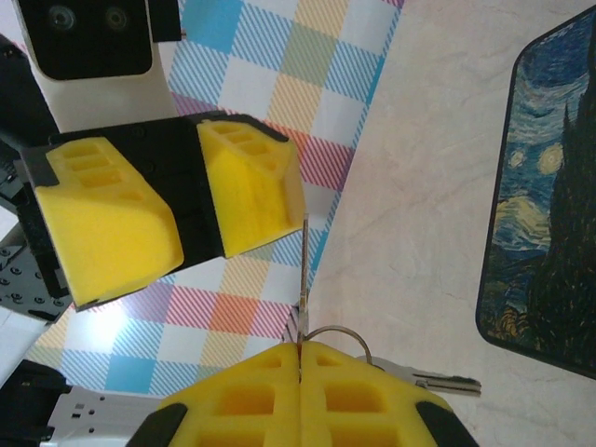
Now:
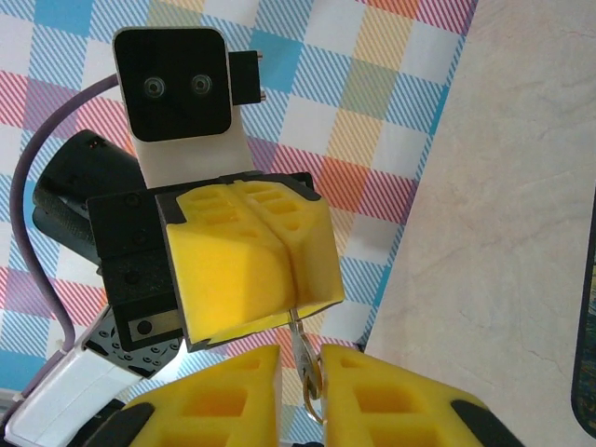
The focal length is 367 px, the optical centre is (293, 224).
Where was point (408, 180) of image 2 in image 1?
[345, 147]
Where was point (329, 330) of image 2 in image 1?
[268, 294]
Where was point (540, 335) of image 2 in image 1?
[456, 279]
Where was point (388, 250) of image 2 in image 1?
[326, 215]
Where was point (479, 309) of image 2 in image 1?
[406, 262]
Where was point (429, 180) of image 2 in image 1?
[365, 147]
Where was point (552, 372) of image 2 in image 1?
[464, 309]
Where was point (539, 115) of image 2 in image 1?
[462, 84]
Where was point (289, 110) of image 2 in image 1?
[228, 72]
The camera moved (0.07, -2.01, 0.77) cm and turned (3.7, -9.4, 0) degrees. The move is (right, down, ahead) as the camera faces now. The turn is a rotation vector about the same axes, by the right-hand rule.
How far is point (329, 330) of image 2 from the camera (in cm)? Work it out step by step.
Same point in image 1: (268, 294)
Lens distortion: small
Without the rotation = (268, 294) rotated by (-3.7, 9.4, 0) degrees = (328, 319)
Shift in y = 319 - 330 = -11 px
Pixels from centre = 319 - 224 = 95 px
Depth = (focal length · move down - pixels from centre · move ahead) / shift = (367 · (-2.01) - 95 · 0.77) / (-11) = (-737.67 - 73.15) / (-11) = -810.82 / (-11) = 73.7 cm
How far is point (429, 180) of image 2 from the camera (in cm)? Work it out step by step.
Same point in image 1: (365, 147)
Lens distortion: small
Without the rotation = (365, 147) rotated by (-3.7, 9.4, 0) degrees = (429, 168)
Shift in y = 168 - 180 = -12 px
Pixels from centre = 168 - 224 = -56 px
Depth = (focal length · move down - pixels from centre · move ahead) / shift = (367 · (-2.01) - (-56) · 0.77) / (-12) = (-737.67 - (-43.12)) / (-12) = -694.55 / (-12) = 57.9 cm
